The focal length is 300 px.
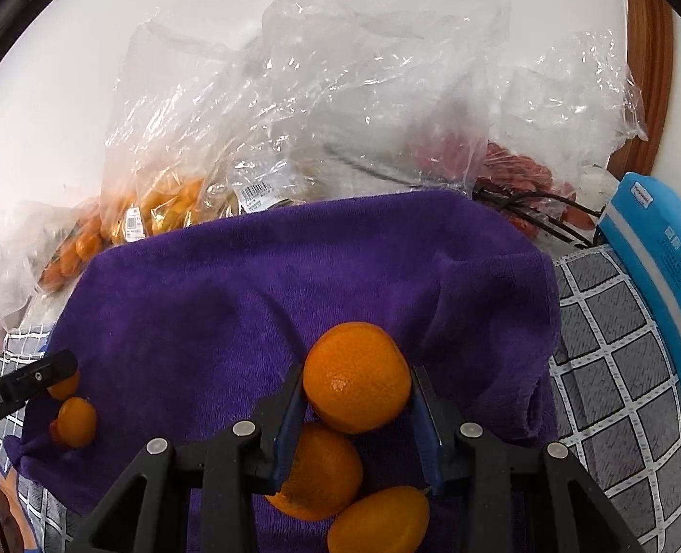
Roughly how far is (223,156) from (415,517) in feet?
0.93

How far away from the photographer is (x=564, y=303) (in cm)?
14.3

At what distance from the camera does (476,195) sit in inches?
7.59

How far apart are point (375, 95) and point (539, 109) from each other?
17.6cm

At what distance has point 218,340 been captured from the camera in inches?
6.62

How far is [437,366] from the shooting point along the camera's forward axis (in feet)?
0.44

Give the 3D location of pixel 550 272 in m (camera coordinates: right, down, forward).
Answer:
(0.082, -0.003, 0.096)

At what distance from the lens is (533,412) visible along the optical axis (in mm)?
79

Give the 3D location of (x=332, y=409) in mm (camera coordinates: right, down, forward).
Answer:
(-3, 44, 91)

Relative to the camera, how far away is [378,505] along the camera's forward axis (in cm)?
7.9

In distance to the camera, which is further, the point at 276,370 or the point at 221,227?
the point at 221,227

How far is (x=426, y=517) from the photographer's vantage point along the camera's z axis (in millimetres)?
76

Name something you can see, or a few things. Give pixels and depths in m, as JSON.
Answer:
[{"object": "purple towel", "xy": [266, 308], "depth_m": 0.176}]

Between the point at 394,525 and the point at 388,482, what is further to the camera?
the point at 388,482

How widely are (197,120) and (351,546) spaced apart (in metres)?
0.32

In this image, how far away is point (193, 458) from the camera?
6.4 cm

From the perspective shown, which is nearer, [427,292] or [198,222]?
[427,292]

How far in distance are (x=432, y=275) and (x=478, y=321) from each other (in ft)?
0.13
